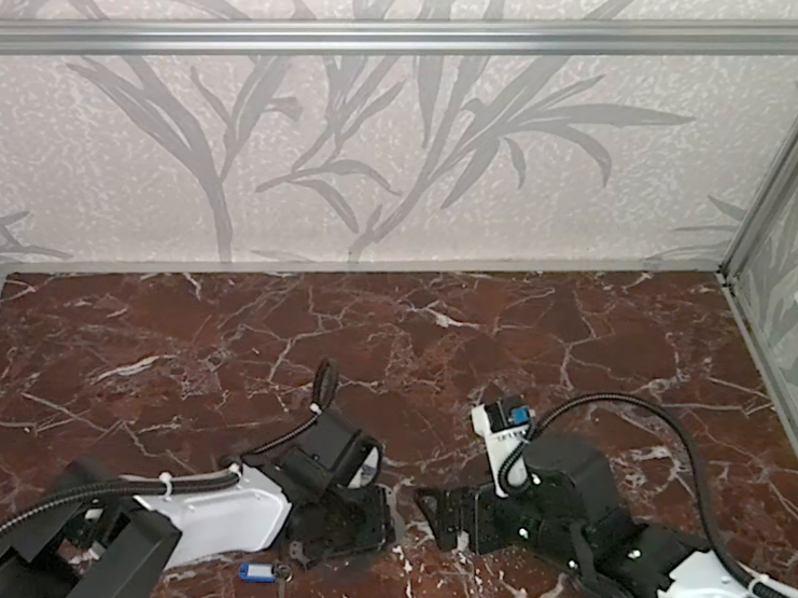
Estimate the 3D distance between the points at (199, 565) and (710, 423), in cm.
69.4
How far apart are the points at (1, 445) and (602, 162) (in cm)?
92.6
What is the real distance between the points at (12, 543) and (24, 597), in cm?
3.7
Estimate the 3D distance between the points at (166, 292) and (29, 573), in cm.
75.4
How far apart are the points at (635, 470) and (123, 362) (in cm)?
70.9
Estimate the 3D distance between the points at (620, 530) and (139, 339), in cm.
72.6
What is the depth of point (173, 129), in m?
1.10
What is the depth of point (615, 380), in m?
1.11
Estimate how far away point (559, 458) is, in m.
0.66
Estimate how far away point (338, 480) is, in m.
0.78
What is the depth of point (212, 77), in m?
1.04
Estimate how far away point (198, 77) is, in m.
1.03
